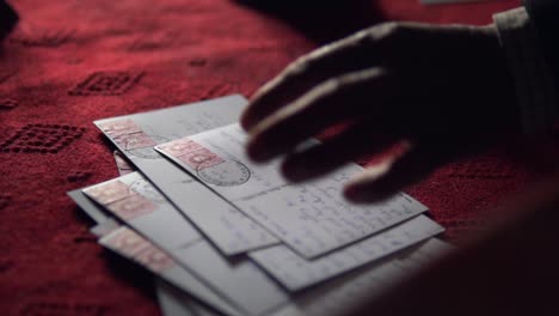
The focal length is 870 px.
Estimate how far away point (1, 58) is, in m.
0.728
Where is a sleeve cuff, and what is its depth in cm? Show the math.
Location: (528, 71)
Opposite edges: (511, 10), (545, 131)
Size in the image = sqrt((545 - 511)^2 + (131 - 10)^2) = 126 px
Actual size ≈ 7.0 cm
Depth = focal length * actual size / size in the image = 870 * 7.0 / 126 = 48.3 cm
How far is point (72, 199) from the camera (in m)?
0.531
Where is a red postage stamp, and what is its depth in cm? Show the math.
Location: (131, 206)
Opposite edges: (109, 208), (154, 205)
Size in the image = sqrt((154 - 109)^2 + (208 - 205)^2) = 45 px
Actual size ≈ 2.7 cm
Depth = focal length * actual size / size in the image = 870 * 2.7 / 45 = 52.2 cm
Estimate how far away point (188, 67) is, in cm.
74.3
